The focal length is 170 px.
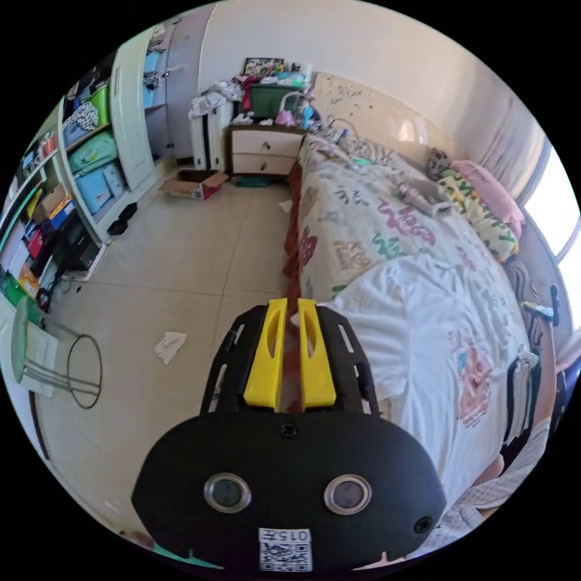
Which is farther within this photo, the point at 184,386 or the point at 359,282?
the point at 184,386

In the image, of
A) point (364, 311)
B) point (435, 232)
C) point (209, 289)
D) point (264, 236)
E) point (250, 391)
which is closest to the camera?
point (250, 391)

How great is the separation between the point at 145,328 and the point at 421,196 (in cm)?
153.1

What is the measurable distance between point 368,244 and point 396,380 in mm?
316

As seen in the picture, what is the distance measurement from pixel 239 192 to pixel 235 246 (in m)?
0.657

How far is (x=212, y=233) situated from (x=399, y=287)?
108.3 centimetres

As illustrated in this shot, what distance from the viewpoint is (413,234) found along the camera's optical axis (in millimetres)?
462

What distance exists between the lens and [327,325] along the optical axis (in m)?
0.096

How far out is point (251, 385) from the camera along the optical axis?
65 mm

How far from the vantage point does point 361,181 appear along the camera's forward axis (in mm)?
605

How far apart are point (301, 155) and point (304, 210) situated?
853 mm

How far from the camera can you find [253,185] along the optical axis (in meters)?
1.314

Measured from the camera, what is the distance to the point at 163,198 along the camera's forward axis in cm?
114.9

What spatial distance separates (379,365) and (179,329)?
814mm

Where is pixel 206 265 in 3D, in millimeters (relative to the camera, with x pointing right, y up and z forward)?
(-488, 166, 879)

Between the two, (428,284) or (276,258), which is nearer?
(428,284)

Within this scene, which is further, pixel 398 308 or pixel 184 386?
pixel 184 386

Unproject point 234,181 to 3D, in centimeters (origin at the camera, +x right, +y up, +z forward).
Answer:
(-52.1, 101.9, 127.5)

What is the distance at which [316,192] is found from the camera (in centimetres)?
53.1

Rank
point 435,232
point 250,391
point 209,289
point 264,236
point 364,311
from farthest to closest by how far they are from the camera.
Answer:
point 264,236 > point 209,289 > point 435,232 > point 364,311 > point 250,391

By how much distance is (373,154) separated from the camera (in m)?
0.921

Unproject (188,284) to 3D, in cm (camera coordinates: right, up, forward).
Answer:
(-55.6, 6.1, 80.8)

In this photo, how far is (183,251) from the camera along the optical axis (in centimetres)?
90.2
